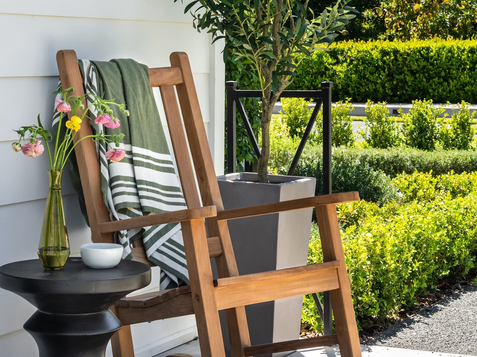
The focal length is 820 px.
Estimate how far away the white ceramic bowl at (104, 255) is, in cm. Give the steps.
Opposite edges: (80, 253), (122, 253)
True size ≈ 11.3 cm
Apparent size = 122 - 80 = 42 px
Distance from the camera = focal length * true size / apparent size = 820 * 11.3 / 42 = 220.6 cm
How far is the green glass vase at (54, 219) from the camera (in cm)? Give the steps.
Opposite edges: (53, 169), (53, 269)
True size ≈ 26.7 cm
Apparent size = 269 - 169 = 100 px
Distance from the camera = focal length * true size / apparent size = 820 * 26.7 / 100 = 218.9 cm
